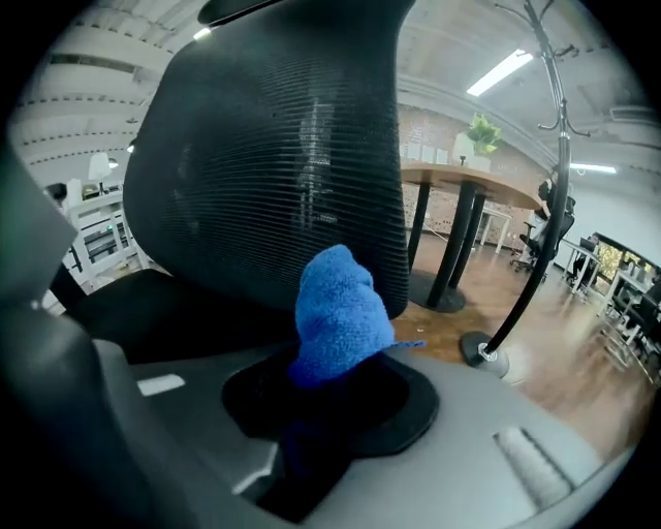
Input: Of the spot at pixel column 417, row 152 and the spot at pixel column 444, row 322, which has the smaller depth?
Output: Looking at the spot at pixel column 417, row 152 and the spot at pixel column 444, row 322, the camera sits closer to the spot at pixel column 444, row 322.
Input: how far away is the spot at pixel column 409, row 145 from the camera in this shot
Output: The distance from the camera to the spot at pixel column 409, row 145 is 73.6 inches.
Input: which is deeper the spot at pixel column 434, row 300 or the spot at pixel column 434, row 165
Output: For the spot at pixel column 434, row 300 versus the spot at pixel column 434, row 165, the deeper object is the spot at pixel column 434, row 300.
Input: If I'm looking through this camera, how far away is the spot at pixel column 415, row 154?
Output: In camera coordinates, the spot at pixel column 415, row 154 has a depth of 75.0 inches.
Input: Along the viewing direction, how far away is the spot at pixel column 433, row 320?
Output: The camera sees the spot at pixel column 433, row 320 at a depth of 29.0 inches.
